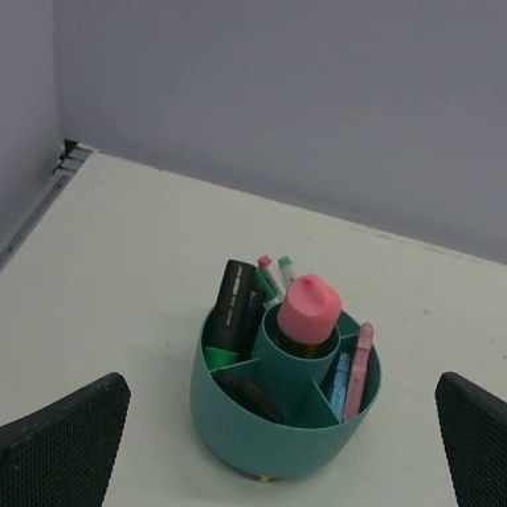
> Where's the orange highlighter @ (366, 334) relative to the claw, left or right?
right
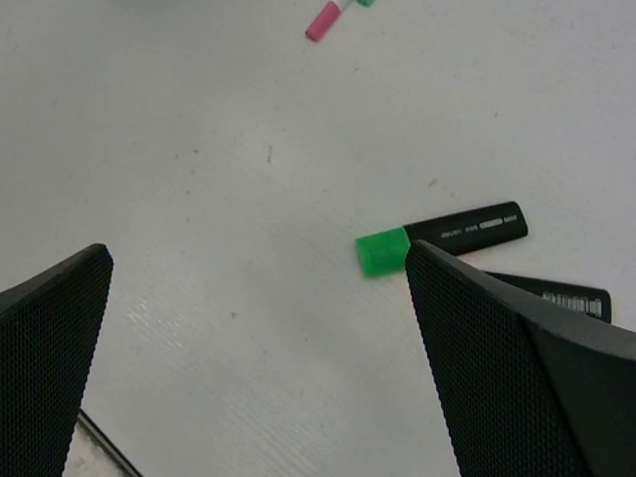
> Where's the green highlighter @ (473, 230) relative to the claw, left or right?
right
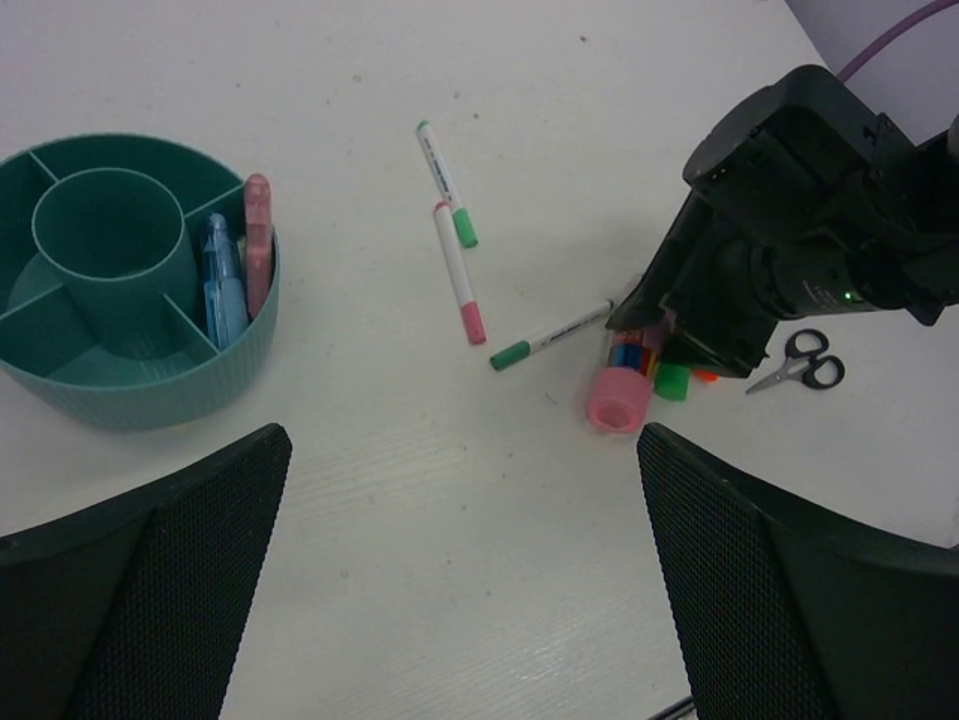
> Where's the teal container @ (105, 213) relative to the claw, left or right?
left
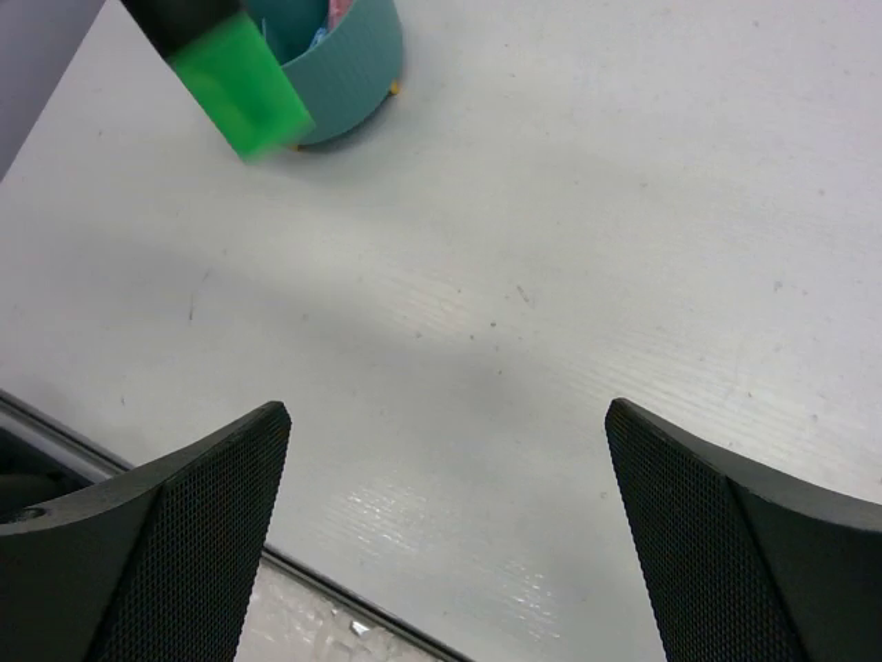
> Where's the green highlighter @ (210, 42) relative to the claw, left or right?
left
